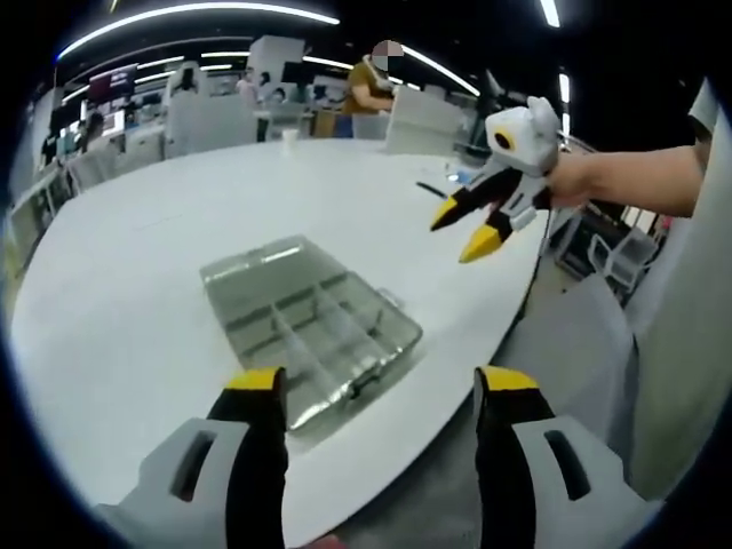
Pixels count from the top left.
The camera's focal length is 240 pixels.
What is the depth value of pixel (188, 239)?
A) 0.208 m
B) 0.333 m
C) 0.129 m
B
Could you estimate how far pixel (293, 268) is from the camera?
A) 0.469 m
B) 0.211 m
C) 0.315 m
C
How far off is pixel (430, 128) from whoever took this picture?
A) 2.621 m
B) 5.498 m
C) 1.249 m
C
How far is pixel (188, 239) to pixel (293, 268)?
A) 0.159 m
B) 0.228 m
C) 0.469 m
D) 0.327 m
B
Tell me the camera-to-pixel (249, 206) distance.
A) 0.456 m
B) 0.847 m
A
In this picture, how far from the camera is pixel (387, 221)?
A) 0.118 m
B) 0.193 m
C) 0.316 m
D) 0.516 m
D
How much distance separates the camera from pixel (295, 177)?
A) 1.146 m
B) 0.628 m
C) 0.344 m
B
